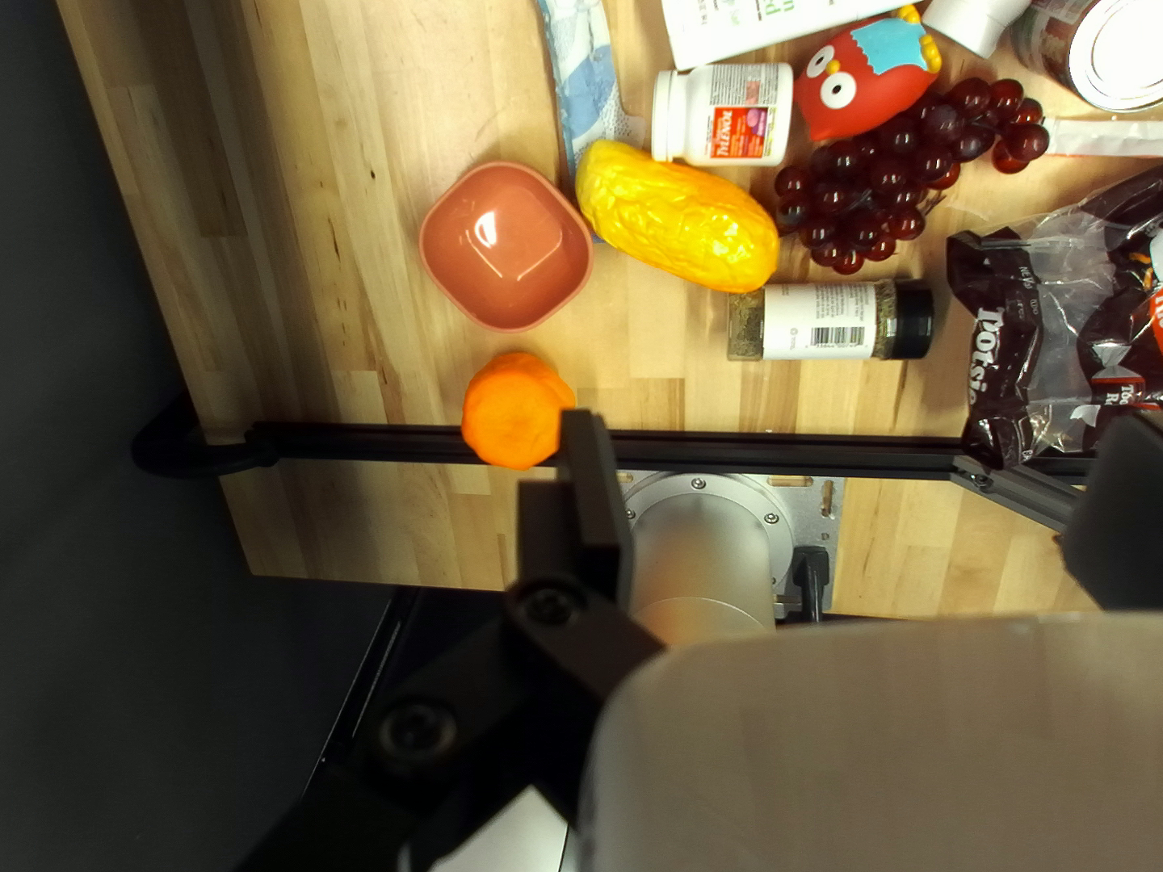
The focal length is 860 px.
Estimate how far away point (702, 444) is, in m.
0.570
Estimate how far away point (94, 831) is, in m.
0.602
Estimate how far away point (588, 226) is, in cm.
50.9
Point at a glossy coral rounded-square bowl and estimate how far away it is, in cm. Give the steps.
Pixel: (509, 242)
Edge pixels: (449, 189), (564, 305)
Apparent span = √((564 - 449)² + (305 - 189)²) = 163 px
Physical span ≈ 9.6 cm
Distance = focal length · physical span / apparent span = 860 · 9.6 / 163 = 50.7 cm
